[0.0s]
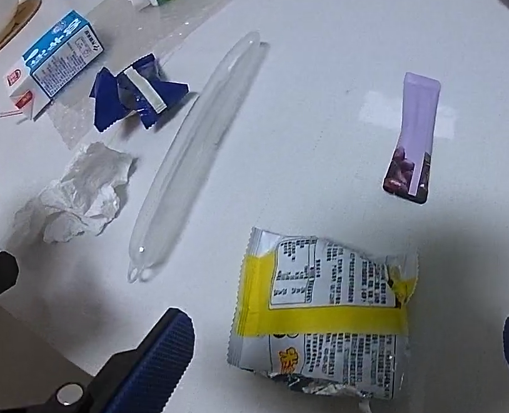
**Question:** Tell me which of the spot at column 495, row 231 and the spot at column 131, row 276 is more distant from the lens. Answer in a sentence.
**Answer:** Comparing how far the spot at column 495, row 231 and the spot at column 131, row 276 are from the camera, the farther is the spot at column 131, row 276.

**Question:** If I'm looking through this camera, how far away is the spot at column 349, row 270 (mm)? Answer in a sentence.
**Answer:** Looking through the camera, the spot at column 349, row 270 is about 169 mm away.

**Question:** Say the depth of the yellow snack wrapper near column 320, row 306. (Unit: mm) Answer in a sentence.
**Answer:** From where the picture was taken, the yellow snack wrapper near column 320, row 306 is about 167 mm away.

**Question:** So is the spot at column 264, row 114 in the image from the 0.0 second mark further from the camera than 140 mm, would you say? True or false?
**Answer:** True

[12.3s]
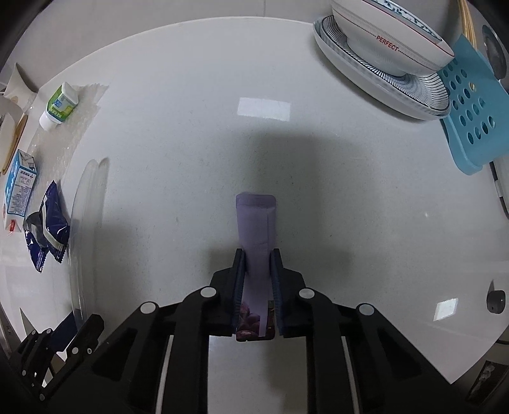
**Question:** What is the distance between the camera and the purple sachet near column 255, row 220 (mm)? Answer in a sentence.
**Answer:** The purple sachet near column 255, row 220 is at a depth of 128 mm.

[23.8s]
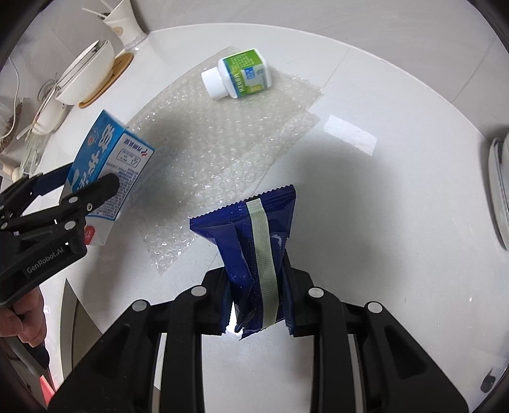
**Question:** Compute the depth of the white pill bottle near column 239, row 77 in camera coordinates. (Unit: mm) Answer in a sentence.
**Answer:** The white pill bottle near column 239, row 77 lies at roughly 162 mm from the camera.

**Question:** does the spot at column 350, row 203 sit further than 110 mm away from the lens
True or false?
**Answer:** True

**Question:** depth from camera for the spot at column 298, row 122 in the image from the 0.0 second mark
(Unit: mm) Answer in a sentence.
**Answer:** In camera coordinates, the spot at column 298, row 122 in the image from the 0.0 second mark has a depth of 259 mm.

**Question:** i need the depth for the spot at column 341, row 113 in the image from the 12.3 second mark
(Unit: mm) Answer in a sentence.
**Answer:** From where the picture was taken, the spot at column 341, row 113 in the image from the 12.3 second mark is about 155 mm away.

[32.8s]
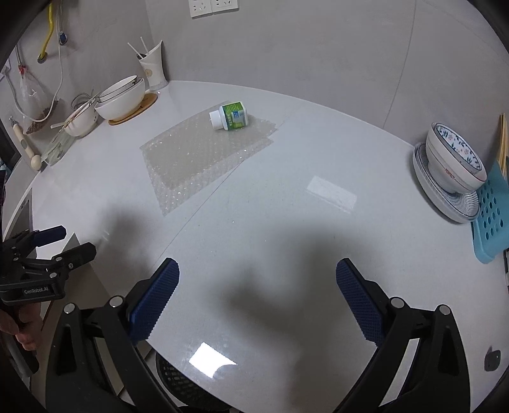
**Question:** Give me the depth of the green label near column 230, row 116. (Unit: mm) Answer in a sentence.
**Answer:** The estimated depth of the green label near column 230, row 116 from the camera is 322 mm.

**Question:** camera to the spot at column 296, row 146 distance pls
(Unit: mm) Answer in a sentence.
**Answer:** The camera sees the spot at column 296, row 146 at a depth of 324 mm.

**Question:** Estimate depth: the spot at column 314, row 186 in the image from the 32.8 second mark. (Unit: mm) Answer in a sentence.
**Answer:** The range from the camera to the spot at column 314, row 186 in the image from the 32.8 second mark is 274 mm.

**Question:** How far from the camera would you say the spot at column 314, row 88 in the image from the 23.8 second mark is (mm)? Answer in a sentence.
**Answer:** The image puts the spot at column 314, row 88 in the image from the 23.8 second mark at a depth of 191 mm.

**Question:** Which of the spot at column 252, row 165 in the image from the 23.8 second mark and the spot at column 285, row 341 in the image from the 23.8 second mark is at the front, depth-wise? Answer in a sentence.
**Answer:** Between the spot at column 252, row 165 in the image from the 23.8 second mark and the spot at column 285, row 341 in the image from the 23.8 second mark, the one that comes first in depth is the spot at column 285, row 341 in the image from the 23.8 second mark.

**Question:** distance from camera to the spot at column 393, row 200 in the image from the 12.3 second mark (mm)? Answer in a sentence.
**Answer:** The z-distance from the camera to the spot at column 393, row 200 in the image from the 12.3 second mark is 139 mm.

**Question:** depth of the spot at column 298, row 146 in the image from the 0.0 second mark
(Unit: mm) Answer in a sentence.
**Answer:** Looking through the camera, the spot at column 298, row 146 in the image from the 0.0 second mark is about 248 mm away.

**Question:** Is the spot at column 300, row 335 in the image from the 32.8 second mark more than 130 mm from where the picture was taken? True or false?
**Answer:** True

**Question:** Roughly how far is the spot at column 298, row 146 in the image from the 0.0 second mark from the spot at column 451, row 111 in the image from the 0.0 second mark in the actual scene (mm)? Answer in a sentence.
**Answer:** The spot at column 298, row 146 in the image from the 0.0 second mark and the spot at column 451, row 111 in the image from the 0.0 second mark are 109 mm apart.

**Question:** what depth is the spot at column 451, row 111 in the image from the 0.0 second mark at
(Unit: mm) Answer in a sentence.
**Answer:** The distance from the camera to the spot at column 451, row 111 in the image from the 0.0 second mark is 233 mm.

